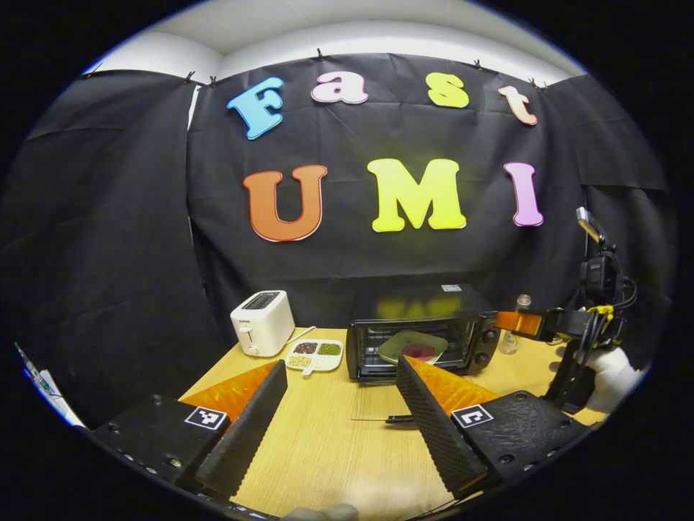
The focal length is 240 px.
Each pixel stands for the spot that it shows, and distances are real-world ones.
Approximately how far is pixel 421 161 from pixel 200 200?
84.6 centimetres

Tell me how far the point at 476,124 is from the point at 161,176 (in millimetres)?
1241

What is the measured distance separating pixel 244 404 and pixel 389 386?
18.75 inches

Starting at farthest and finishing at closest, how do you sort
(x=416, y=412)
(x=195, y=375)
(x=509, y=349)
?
1. (x=195, y=375)
2. (x=509, y=349)
3. (x=416, y=412)

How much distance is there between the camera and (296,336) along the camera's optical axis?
2.300 feet

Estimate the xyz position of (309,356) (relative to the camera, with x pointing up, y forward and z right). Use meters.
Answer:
(-0.296, 0.574, -0.103)

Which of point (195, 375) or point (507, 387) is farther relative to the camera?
point (195, 375)

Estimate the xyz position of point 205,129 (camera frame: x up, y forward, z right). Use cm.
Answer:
(63.1, 68.5, -59.0)

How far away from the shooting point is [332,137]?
737mm

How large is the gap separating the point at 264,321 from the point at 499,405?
1.922 feet

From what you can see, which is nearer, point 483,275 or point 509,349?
point 509,349

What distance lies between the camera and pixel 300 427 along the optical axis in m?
0.341

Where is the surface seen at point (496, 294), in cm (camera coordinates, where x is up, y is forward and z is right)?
(-15.0, 76.8, 59.2)

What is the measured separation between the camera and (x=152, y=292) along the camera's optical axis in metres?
0.572

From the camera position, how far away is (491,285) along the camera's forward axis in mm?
763

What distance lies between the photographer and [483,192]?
2.403 feet

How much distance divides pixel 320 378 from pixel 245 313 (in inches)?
10.79

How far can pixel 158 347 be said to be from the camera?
55.9 centimetres

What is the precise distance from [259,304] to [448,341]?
1.753 feet

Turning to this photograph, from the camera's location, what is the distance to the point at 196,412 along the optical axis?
5.8 centimetres

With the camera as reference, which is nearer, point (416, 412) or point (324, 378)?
point (416, 412)

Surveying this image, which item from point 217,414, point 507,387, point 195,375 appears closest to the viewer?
point 217,414

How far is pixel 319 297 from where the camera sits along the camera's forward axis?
2.709ft
